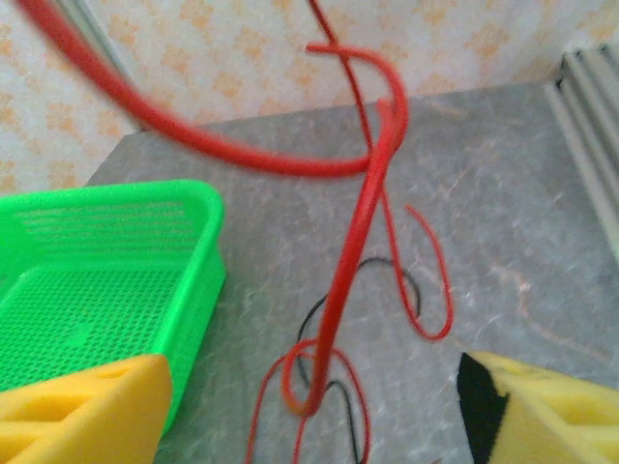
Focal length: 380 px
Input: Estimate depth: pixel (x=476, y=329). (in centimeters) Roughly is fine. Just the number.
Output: 31
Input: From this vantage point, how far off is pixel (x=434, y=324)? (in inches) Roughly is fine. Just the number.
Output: 13
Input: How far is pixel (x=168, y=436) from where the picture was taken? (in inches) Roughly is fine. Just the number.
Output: 12
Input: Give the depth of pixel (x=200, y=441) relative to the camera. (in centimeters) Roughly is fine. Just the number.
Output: 31
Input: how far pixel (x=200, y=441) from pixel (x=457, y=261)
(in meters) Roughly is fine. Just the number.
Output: 0.27
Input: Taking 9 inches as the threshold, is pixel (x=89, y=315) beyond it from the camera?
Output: yes
